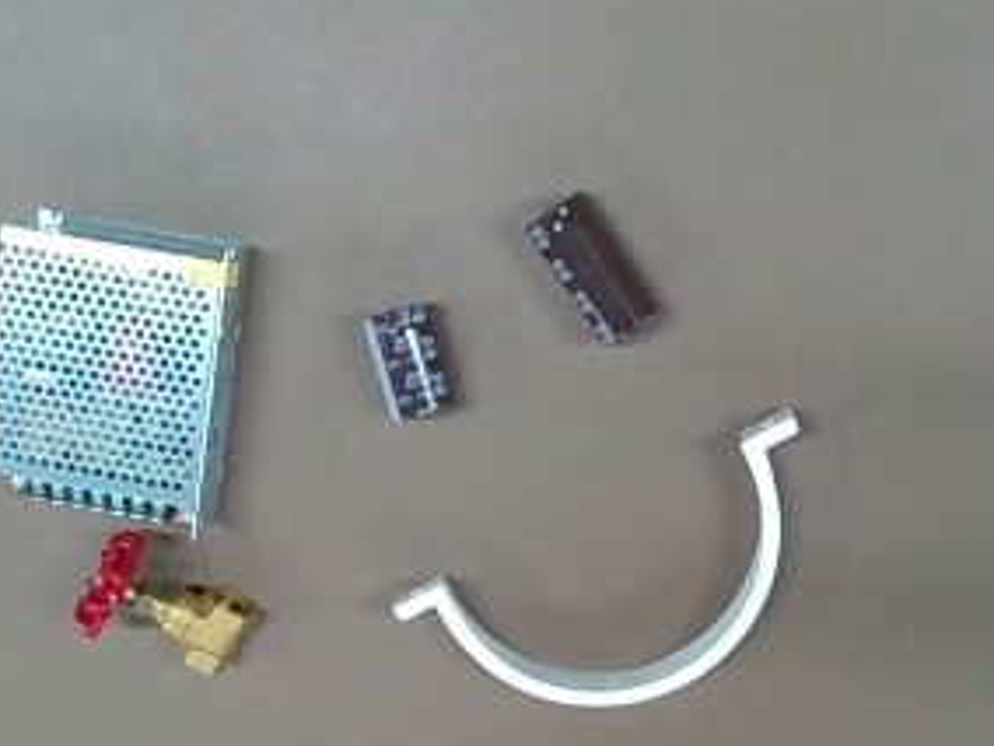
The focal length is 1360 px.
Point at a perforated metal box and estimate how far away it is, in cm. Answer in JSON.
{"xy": [113, 316], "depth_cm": 58.1}
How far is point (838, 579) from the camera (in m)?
0.62
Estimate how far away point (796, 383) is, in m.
0.60
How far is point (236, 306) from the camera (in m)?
0.60
